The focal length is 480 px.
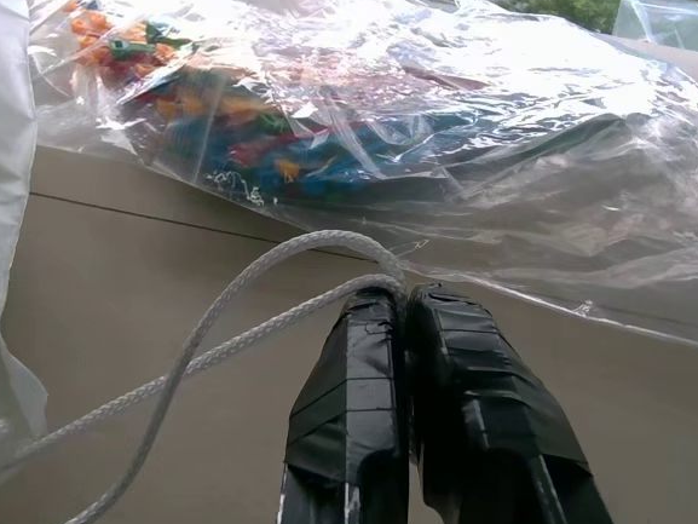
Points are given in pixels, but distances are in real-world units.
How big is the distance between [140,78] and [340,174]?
0.285ft

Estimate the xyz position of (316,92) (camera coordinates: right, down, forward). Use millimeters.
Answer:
(-12, -62, 175)

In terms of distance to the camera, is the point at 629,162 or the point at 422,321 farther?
the point at 629,162

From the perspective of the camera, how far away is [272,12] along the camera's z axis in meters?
0.194

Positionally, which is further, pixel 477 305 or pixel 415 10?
pixel 415 10

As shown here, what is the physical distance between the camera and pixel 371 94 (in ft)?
0.576

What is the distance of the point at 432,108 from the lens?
0.173 m

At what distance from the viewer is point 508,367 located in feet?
0.214

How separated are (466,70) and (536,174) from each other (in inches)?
2.06

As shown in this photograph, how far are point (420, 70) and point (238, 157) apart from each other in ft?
0.250

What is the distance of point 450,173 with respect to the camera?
0.529 ft

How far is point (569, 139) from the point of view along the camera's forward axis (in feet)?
0.545

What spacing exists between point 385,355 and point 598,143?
0.454 feet

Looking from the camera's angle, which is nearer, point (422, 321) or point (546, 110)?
point (422, 321)

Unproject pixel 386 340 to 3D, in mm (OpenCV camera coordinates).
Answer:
(6, 12, 72)

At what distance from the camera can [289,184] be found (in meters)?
0.163

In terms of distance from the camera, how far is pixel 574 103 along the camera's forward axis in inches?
6.82

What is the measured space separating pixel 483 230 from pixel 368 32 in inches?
4.08

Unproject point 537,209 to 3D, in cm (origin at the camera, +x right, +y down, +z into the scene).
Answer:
(6.0, -1.7, 15.1)

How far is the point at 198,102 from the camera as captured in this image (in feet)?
0.564
